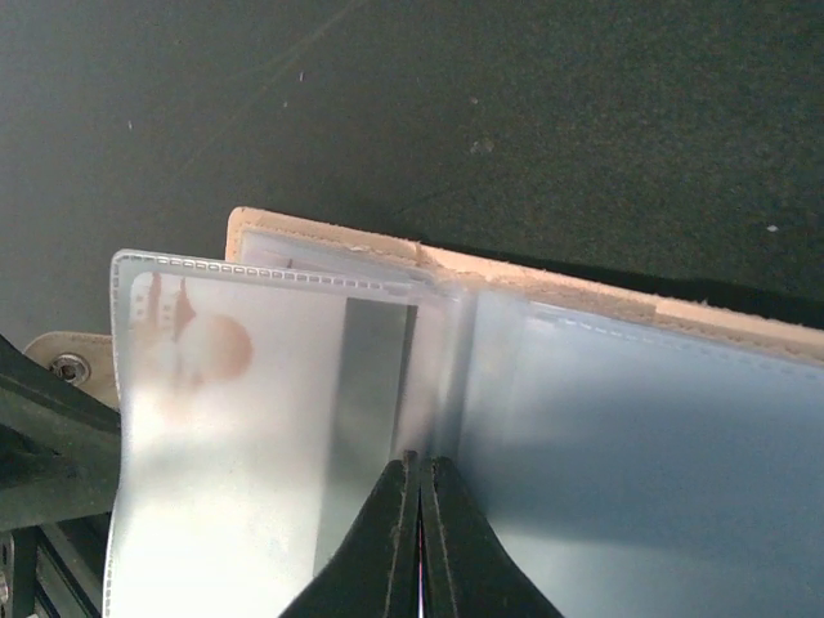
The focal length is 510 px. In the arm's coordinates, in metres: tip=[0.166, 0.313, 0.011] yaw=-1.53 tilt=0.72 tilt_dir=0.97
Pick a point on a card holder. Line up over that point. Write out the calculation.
Card holder: at (644, 425)
Where the gripper would land: (436, 477)
Gap right in the image ≈ 0.039 m
Gap up in the image ≈ 0.017 m
Image right, in the arm's axes = (cos(yaw), sin(yaw)) = (cos(-1.53), sin(-1.53)) = (0.041, -0.999)
Image up, in the arm's axes = (-sin(yaw), cos(yaw)) = (0.999, 0.041)
Move = gap right * image right + gap up * image up = 0.039 * (0.041, -0.999) + 0.017 * (0.999, 0.041) = (0.019, -0.038) m
New position = tip + move = (0.166, 0.313) + (0.019, -0.038) = (0.185, 0.275) m
Length of the move = sqrt(0.019^2 + (-0.038)^2) = 0.042 m
Lined up before the move (within 0.02 m)? 0.042 >= 0.02, so no
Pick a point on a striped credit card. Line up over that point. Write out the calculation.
Striped credit card: at (367, 374)
Where the gripper would land: (436, 477)
Gap right in the image ≈ -0.004 m
Gap up in the image ≈ 0.022 m
Image right, in the arm's axes = (cos(yaw), sin(yaw)) = (cos(-1.53), sin(-1.53)) = (0.041, -0.999)
Image up, in the arm's axes = (-sin(yaw), cos(yaw)) = (0.999, 0.041)
Move = gap right * image right + gap up * image up = -0.004 * (0.041, -0.999) + 0.022 * (0.999, 0.041) = (0.022, 0.005) m
New position = tip + move = (0.166, 0.313) + (0.022, 0.005) = (0.188, 0.318) m
Length of the move = sqrt(0.022^2 + 0.005^2) = 0.023 m
Lined up before the move (within 0.02 m)? 0.023 >= 0.02, so no
